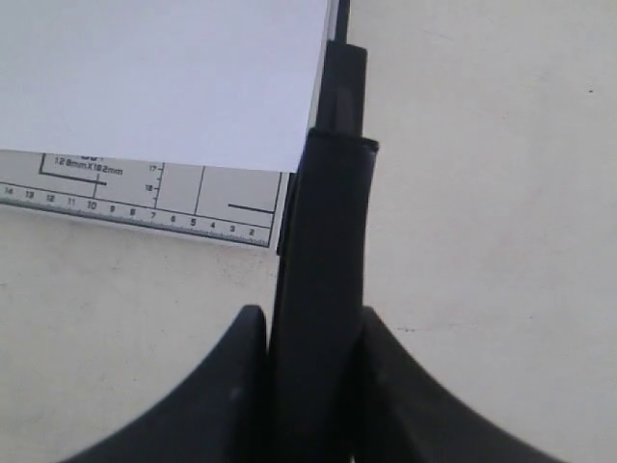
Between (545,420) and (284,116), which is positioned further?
(545,420)

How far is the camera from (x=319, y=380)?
89mm

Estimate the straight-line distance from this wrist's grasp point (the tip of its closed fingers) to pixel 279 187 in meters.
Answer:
0.137

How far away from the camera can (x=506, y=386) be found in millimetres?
288

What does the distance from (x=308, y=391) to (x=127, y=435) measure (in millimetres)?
34

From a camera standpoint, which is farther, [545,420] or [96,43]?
[545,420]

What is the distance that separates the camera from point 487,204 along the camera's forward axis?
29.5cm

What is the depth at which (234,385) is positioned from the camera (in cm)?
8.0

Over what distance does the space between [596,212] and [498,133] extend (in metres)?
0.079

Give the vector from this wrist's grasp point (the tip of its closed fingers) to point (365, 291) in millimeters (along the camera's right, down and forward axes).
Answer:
(36, 16, 165)

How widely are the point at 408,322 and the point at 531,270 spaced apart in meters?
0.083

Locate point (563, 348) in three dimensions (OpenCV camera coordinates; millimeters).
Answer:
(156, 84, 292)

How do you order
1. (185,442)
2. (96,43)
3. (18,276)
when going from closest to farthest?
(185,442), (96,43), (18,276)

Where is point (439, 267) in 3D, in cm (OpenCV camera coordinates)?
(8.0, 3.4, 29.0)

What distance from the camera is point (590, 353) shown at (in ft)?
0.962

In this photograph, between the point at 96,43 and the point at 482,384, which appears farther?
the point at 482,384

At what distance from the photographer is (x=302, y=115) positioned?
251 mm

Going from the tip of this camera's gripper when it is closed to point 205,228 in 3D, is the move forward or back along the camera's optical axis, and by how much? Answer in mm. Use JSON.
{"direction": "forward", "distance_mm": 124}

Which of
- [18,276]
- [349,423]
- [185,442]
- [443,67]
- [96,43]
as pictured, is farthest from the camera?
[443,67]

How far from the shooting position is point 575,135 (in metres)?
0.303

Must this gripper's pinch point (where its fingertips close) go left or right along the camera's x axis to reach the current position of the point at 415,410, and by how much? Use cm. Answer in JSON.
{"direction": "right", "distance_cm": 1.7}

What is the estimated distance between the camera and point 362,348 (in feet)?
0.313

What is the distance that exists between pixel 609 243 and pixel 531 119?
91 millimetres

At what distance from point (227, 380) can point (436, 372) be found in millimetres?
233

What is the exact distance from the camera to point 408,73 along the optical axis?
297 millimetres

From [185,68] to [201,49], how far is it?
0.013m

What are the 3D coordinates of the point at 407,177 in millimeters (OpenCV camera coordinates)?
(62, -21, 293)
